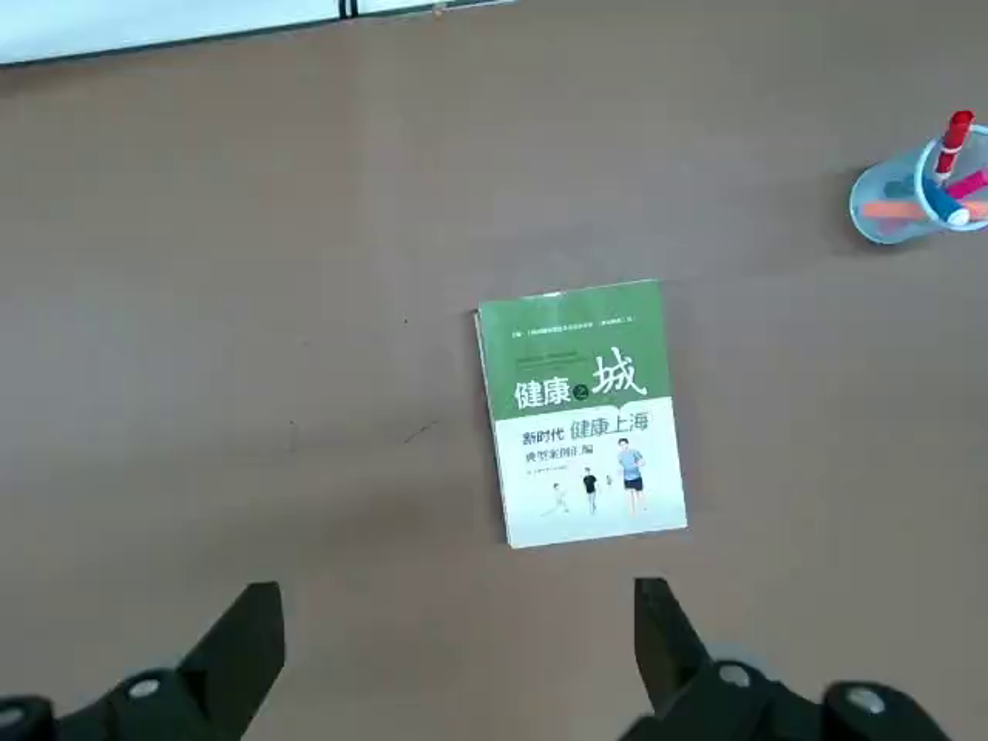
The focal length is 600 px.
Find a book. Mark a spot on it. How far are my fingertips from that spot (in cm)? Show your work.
Where the fingertips would meet: pixel (463, 582), depth ≈ 15.6 cm
Book: pixel (575, 363), depth ≈ 57.1 cm
Forward = object depth - fingertip depth = 57.1 - 15.6 = 41.5 cm
Right of the fingertips ≈ 8.4 cm
Down from the fingertips ≈ -6.4 cm
Distance = sqrt(forward^2 + right^2 + down^2) = sqrt(41.5^2 + 8.4^2 + (-6.4)^2) = 42.8 cm
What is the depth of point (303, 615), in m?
0.620
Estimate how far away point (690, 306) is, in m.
0.613
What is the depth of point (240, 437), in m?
0.610
